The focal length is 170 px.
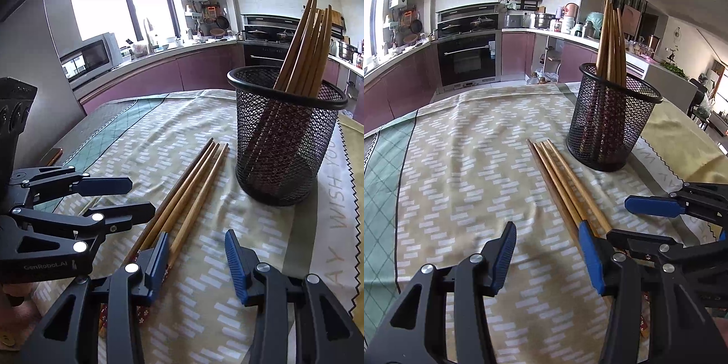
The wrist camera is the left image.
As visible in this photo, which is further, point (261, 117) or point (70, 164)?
point (70, 164)

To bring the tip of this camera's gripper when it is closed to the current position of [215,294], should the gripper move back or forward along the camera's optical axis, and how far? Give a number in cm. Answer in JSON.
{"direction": "back", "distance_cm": 2.8}

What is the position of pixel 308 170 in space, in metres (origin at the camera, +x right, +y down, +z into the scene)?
(0.092, -0.011, 0.101)

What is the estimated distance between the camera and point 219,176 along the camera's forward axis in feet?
0.56

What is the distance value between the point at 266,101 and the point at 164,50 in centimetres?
188.6

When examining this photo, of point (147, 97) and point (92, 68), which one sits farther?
point (92, 68)

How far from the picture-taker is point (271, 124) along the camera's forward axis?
0.291ft

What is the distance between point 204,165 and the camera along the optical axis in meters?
0.18

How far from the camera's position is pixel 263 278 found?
0.07m

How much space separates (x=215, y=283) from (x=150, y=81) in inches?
40.23

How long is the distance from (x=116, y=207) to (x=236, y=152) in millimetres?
140

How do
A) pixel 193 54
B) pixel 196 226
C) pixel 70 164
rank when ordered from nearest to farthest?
pixel 196 226 → pixel 70 164 → pixel 193 54

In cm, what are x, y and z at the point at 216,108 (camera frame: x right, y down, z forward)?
(5.7, -12.6, 27.2)

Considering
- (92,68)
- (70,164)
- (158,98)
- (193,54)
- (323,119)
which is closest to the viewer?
(323,119)

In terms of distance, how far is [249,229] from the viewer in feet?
0.41

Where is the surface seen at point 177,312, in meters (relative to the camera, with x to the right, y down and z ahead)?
(-0.005, 0.091, 0.094)

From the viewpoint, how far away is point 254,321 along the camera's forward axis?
7.7 centimetres

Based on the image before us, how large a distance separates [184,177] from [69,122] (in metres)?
0.57

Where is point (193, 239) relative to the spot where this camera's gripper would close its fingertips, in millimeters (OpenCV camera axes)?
(-2, 1, 5)

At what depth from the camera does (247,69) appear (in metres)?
0.12

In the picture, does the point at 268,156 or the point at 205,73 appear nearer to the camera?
the point at 268,156

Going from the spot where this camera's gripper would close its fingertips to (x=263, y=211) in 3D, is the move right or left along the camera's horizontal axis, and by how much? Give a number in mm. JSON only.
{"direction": "right", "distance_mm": 57}

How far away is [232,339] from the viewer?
7.3 centimetres

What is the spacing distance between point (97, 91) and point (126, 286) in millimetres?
800

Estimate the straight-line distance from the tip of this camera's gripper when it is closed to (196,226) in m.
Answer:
0.01

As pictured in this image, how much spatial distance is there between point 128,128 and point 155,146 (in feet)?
0.34

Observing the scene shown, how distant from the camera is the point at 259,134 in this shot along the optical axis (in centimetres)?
10.2
